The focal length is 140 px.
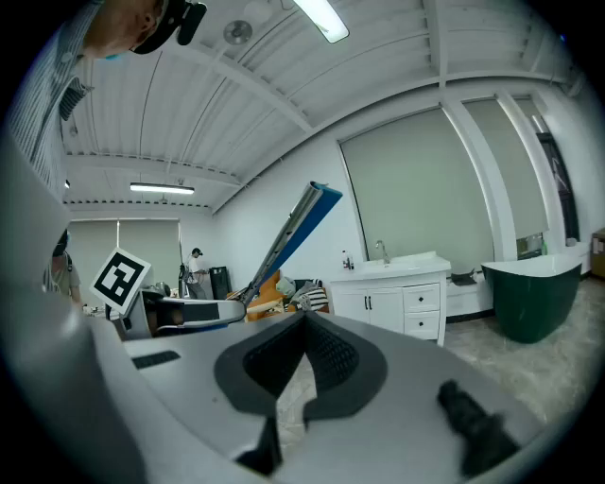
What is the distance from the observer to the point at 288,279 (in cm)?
221.9

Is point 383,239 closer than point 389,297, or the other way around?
point 389,297

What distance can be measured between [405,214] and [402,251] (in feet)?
1.483

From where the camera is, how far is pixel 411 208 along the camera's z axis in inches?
55.82

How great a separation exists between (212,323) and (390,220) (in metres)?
1.882

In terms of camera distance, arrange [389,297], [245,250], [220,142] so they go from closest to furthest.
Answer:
[389,297], [220,142], [245,250]

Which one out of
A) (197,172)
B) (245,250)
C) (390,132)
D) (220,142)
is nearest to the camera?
(390,132)

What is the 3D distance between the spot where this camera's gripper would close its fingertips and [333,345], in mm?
43

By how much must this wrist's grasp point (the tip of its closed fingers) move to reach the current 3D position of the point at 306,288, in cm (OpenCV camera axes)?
(4.0, 62.4, 187.9)

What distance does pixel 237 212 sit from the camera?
3292 mm

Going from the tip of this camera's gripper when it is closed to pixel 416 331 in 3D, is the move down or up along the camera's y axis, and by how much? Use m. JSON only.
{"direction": "down", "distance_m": 0.712}

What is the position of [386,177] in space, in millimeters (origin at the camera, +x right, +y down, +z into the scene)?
(1028, -812, 1561)

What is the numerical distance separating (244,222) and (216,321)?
329.6 cm

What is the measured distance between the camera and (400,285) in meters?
0.997

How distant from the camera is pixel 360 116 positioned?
1.492m

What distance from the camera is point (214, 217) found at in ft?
13.219

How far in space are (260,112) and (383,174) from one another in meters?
1.809

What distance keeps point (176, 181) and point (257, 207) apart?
192.7 cm

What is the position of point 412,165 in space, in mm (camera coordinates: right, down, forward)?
(1304, -915, 1354)

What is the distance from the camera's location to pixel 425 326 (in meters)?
0.865

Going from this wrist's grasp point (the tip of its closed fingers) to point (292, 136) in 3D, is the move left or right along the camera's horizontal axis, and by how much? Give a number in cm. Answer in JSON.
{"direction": "left", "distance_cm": 18.0}

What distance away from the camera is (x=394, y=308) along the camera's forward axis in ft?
3.362

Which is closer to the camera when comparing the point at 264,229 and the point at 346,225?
the point at 346,225

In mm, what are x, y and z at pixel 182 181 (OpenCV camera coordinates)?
(-2598, -1300, 2365)

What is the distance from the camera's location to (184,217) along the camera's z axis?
133.99 inches

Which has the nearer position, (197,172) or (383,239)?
(383,239)

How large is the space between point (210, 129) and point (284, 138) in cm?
114.1
